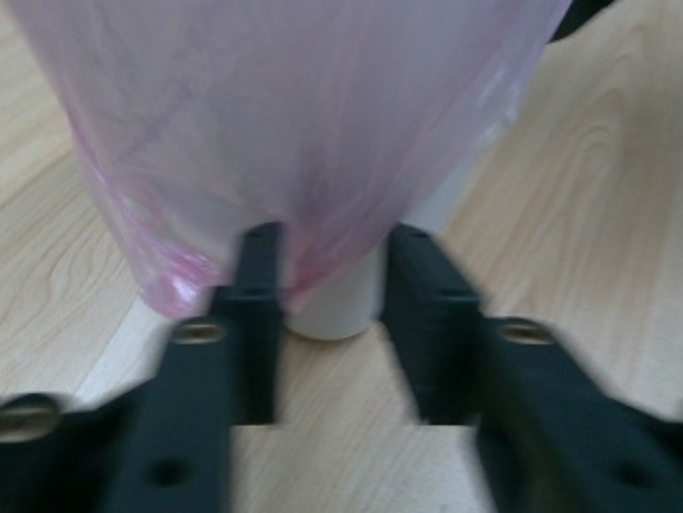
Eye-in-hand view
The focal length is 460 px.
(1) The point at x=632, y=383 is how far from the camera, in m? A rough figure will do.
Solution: Around 0.16 m.
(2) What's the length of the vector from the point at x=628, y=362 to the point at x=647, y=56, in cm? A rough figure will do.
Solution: Around 21 cm.
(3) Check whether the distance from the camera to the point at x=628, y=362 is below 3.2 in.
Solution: no
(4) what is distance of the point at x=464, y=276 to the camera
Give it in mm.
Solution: 85 mm from the camera.
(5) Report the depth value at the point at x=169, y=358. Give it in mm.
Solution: 66 mm, roughly.
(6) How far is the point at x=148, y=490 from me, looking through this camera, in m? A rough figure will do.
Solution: Roughly 0.05 m from the viewpoint.
